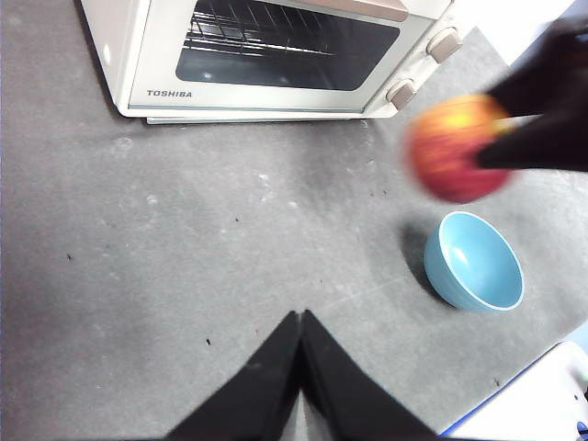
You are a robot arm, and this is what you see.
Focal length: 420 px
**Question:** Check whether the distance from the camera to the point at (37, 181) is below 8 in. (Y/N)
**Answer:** N.

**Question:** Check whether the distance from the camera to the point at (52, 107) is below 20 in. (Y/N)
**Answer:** Y.

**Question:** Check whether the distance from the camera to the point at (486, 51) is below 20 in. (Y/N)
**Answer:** N.

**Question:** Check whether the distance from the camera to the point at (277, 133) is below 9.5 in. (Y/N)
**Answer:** N.

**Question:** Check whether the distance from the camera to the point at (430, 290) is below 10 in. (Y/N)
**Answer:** N.

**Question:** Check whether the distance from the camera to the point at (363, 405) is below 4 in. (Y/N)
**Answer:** Y.

